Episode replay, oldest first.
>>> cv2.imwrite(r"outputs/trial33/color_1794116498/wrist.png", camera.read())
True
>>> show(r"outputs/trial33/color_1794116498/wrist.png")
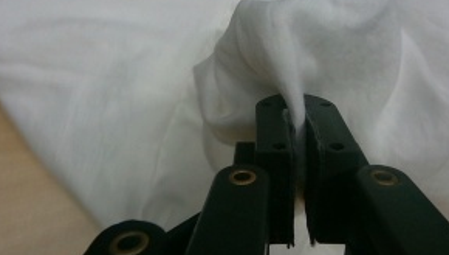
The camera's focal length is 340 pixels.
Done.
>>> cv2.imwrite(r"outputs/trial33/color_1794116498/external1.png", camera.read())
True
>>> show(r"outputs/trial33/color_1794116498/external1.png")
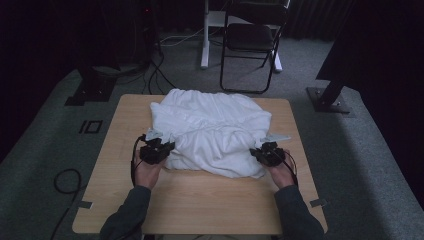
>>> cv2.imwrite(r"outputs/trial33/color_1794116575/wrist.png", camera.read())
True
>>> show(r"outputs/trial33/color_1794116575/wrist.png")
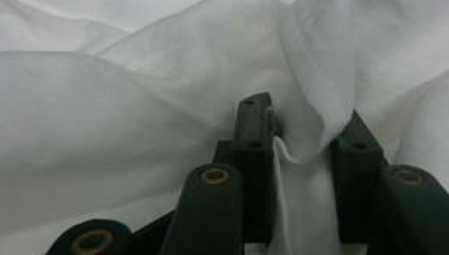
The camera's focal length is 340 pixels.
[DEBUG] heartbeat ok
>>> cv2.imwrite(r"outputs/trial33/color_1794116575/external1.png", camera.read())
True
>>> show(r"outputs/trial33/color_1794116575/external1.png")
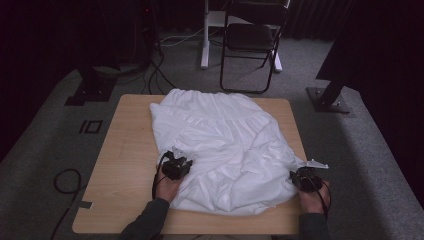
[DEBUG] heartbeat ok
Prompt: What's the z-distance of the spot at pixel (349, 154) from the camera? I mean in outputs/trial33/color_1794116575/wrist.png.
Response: 2.9 inches

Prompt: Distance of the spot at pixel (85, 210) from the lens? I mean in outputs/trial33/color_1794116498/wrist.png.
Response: 7.2 inches

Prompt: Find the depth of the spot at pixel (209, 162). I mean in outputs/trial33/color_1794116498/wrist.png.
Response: 7.6 inches

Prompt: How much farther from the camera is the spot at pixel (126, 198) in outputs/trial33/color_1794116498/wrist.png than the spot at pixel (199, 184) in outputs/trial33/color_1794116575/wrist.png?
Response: 4.3 inches

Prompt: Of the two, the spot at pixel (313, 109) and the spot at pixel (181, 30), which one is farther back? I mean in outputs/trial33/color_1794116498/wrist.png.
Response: the spot at pixel (181, 30)

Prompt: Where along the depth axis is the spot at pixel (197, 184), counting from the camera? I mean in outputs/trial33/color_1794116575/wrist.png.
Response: 2.9 inches

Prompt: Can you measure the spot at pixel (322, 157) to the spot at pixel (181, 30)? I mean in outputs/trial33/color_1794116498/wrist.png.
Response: 6.7 inches

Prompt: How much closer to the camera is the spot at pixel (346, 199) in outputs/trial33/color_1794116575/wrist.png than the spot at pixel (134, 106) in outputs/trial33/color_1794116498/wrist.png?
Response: 4.8 inches

